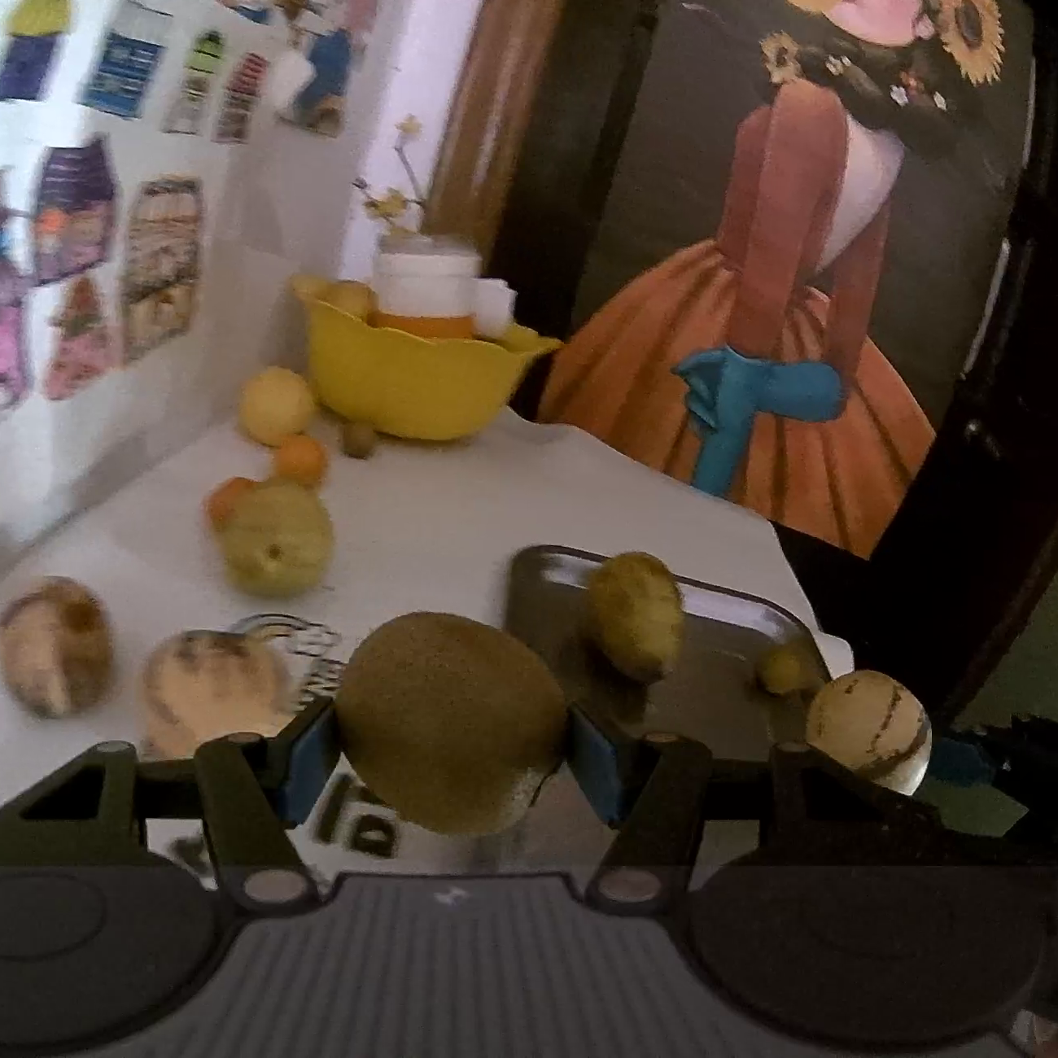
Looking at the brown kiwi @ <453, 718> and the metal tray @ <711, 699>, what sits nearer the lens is the brown kiwi.
